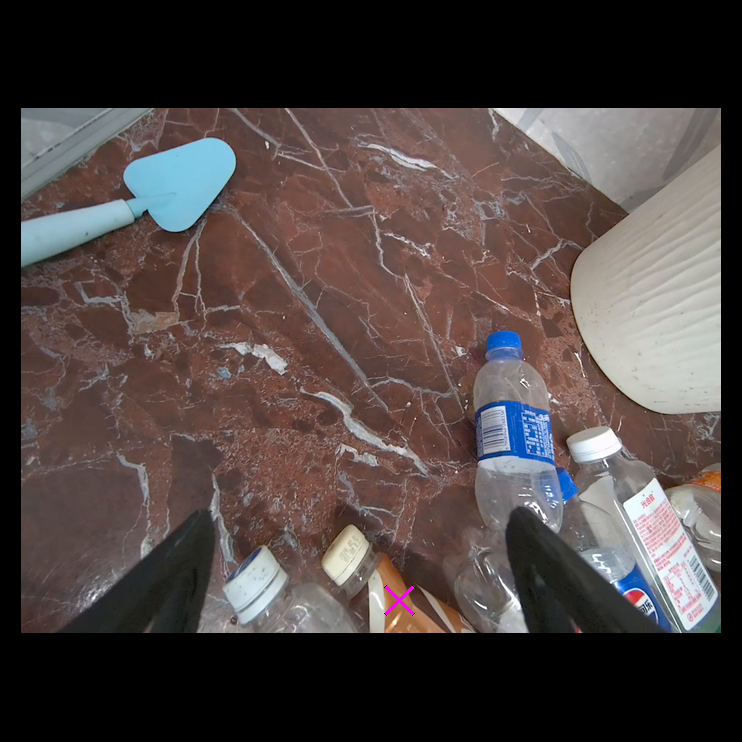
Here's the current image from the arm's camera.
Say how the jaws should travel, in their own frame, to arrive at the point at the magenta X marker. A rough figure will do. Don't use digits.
Right: three centimetres, down: fourteen centimetres, forward: five centimetres.
